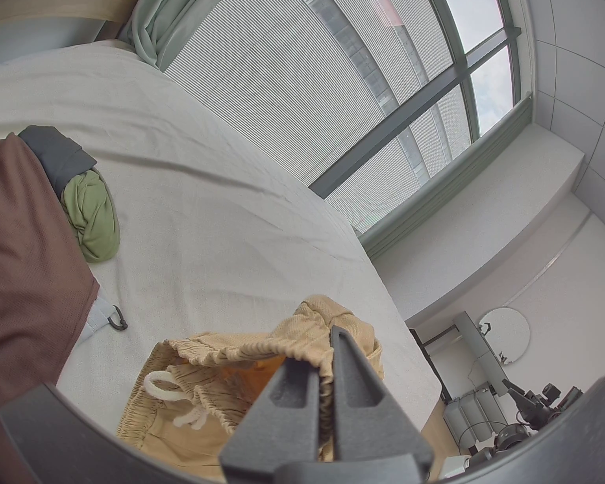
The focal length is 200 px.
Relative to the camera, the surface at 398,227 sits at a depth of 192 cm.
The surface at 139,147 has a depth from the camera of 37 cm.
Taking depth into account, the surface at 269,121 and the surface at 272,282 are 105 cm apart.
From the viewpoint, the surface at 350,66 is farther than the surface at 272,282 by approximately 47 cm.
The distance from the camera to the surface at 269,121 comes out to 112 cm.
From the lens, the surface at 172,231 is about 35 cm away.
